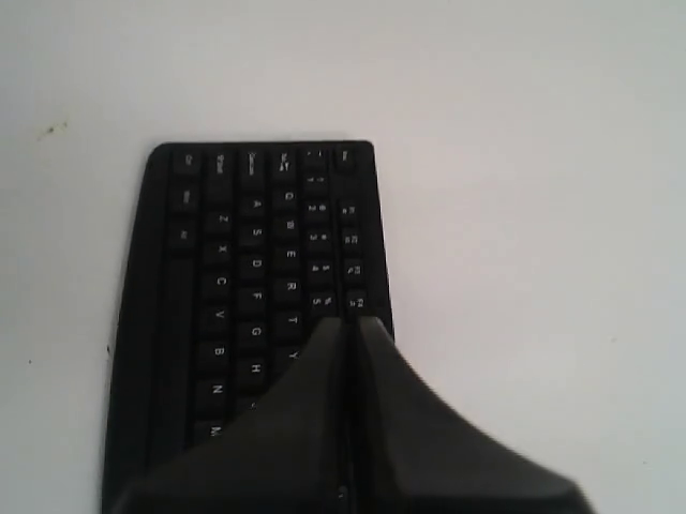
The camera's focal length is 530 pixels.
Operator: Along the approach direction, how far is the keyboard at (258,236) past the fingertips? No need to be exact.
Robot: 18 cm
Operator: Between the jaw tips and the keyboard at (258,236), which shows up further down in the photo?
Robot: The jaw tips
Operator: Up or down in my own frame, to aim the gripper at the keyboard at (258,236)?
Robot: Down
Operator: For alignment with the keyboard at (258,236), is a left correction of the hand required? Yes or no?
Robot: Yes
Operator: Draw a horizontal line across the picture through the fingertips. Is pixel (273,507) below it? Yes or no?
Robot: Yes
